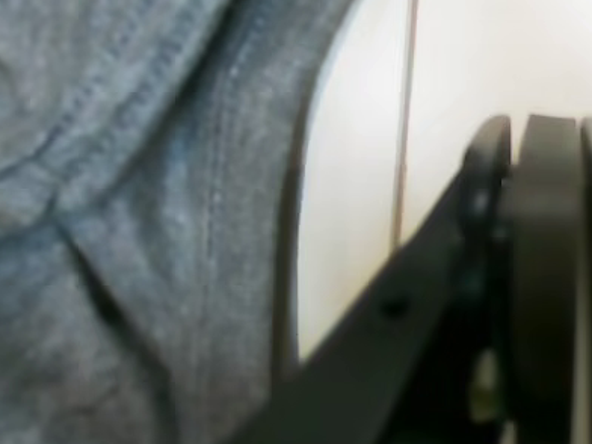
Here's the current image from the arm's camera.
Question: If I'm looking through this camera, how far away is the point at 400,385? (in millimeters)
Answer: It's roughly 75 mm from the lens.

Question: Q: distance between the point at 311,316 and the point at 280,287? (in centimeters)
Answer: ~0.8 cm

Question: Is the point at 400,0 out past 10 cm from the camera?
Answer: Yep.

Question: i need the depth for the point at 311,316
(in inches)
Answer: I'd estimate 6.1 in.

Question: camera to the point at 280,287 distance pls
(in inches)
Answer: Around 6.1 in.

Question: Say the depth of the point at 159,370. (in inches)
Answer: Roughly 6.4 in.

